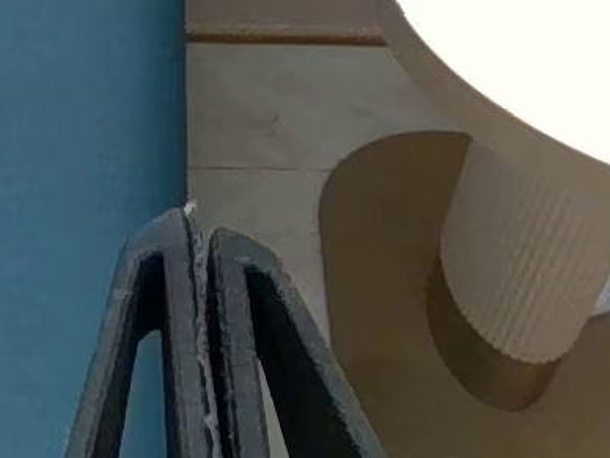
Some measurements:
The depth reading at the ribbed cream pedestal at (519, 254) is 1.10m.
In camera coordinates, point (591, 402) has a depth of 1.30m.
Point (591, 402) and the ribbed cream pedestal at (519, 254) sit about 0.30m from each other.
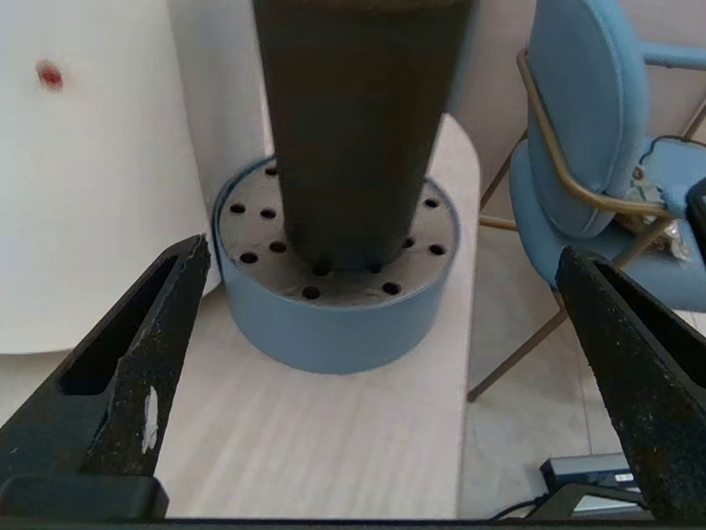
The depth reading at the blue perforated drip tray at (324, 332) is 0.21m.
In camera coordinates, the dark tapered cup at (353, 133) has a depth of 0.17m.
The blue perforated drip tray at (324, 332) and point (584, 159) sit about 0.59m from each other.
